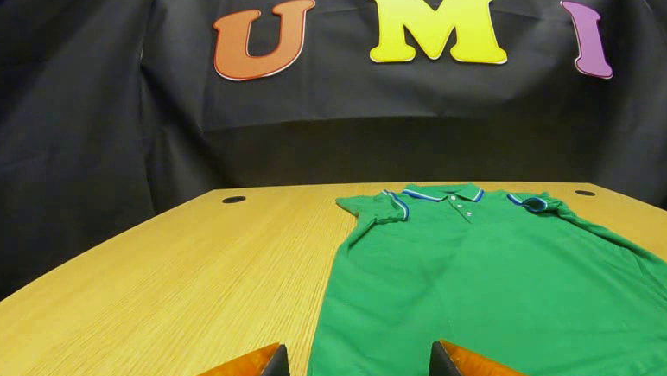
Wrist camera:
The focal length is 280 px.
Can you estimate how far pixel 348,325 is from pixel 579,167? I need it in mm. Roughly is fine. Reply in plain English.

Straight-line distance, pixel 579,167 to pixel 348,325: 817 millimeters.

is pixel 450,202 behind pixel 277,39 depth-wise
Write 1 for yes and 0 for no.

0

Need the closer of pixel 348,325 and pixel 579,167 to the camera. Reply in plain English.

When pixel 348,325 and pixel 579,167 are compared by distance to the camera, the closer is pixel 348,325.

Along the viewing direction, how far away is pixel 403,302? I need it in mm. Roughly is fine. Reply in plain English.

The range from the camera to pixel 403,302 is 212 millimeters.

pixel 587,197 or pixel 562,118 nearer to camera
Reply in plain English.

Looking at pixel 587,197 and pixel 562,118, what sits nearer the lens is pixel 587,197.

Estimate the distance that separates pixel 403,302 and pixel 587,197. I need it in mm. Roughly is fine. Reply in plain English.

The distance separating pixel 403,302 and pixel 587,197 is roughly 576 millimeters.

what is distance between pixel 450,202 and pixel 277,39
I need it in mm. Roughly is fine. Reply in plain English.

Pixel 450,202 and pixel 277,39 are 664 millimeters apart.

